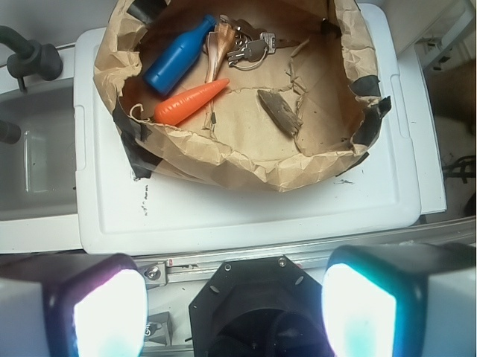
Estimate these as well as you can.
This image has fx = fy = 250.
Operator: Loading items starting from the right side of the image, is the carrot loaded before or after the chip at <279, 114>?
1. after
2. before
Robot: 1
Operator: Pushing the chip at <279, 114> in a straight line until it touches the carrot: which way does the chip at <279, 114> travel in the camera's view, left or right?
1. right
2. left
Robot: 2
